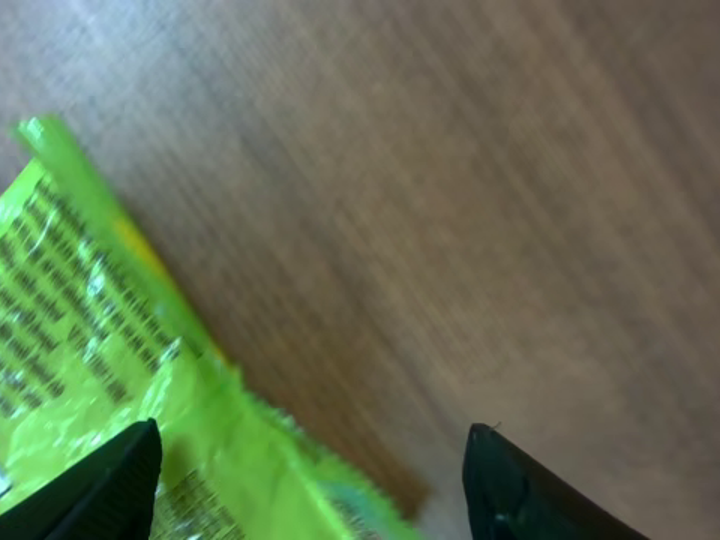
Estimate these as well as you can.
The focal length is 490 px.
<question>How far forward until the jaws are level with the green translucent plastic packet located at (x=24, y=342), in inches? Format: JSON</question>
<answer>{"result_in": 0.6}</answer>
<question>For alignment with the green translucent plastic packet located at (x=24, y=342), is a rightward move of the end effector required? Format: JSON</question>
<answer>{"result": false}</answer>
